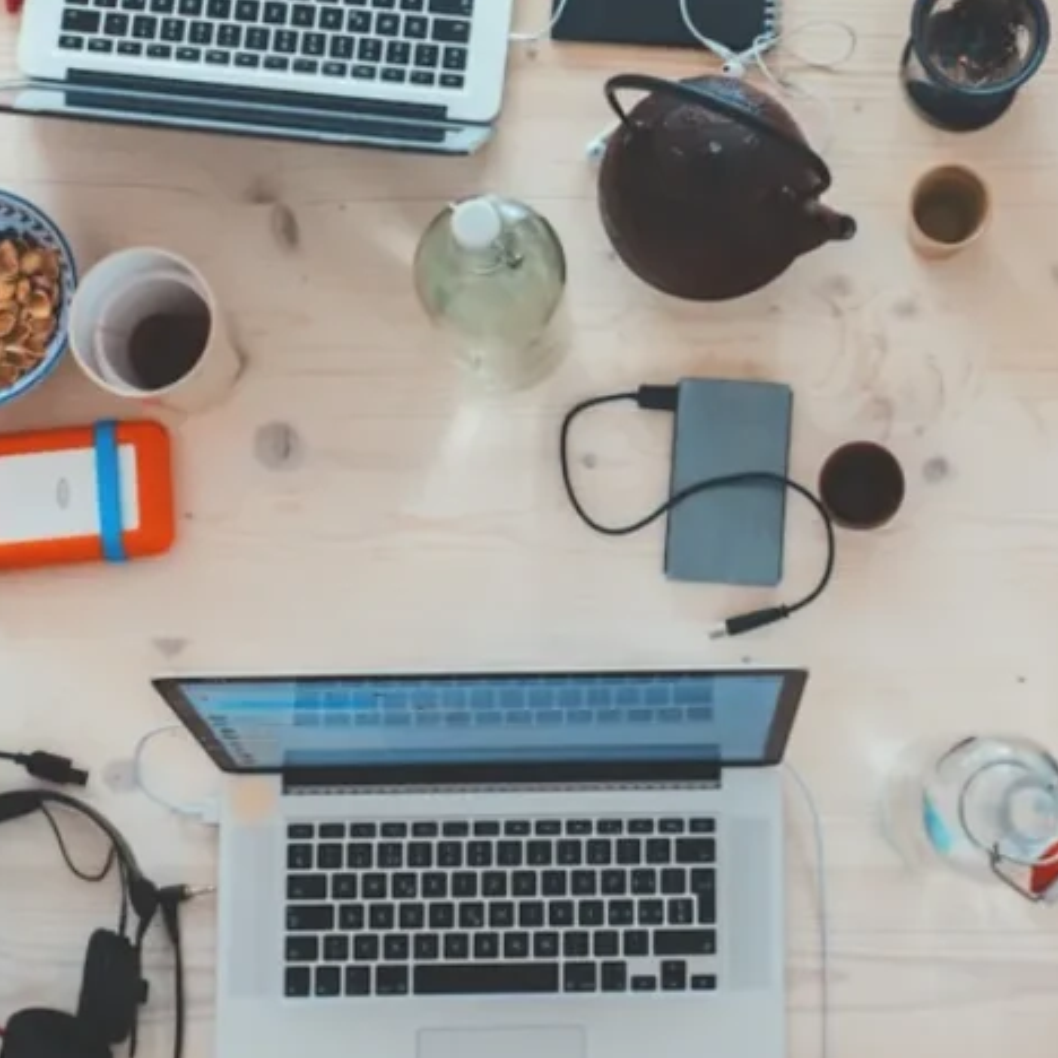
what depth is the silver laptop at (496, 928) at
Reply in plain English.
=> The silver laptop at (496, 928) lies at roughly 43.5in from the camera.
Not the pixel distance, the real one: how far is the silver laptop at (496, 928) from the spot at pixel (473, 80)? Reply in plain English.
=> The segment joining the silver laptop at (496, 928) and the spot at pixel (473, 80) has a length of 18.9in.
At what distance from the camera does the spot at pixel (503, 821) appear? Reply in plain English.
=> The picture puts the spot at pixel (503, 821) at a depth of 43.5in.
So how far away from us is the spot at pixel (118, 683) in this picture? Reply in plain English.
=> The spot at pixel (118, 683) is at a depth of 45.1in.
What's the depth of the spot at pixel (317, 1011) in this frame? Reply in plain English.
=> The camera sees the spot at pixel (317, 1011) at a depth of 43.5in.
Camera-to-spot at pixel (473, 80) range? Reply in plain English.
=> The range from the camera to the spot at pixel (473, 80) is 45.5in.
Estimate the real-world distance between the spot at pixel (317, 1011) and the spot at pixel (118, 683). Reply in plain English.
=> Straight-line distance, the spot at pixel (317, 1011) to the spot at pixel (118, 683): 8.6in.
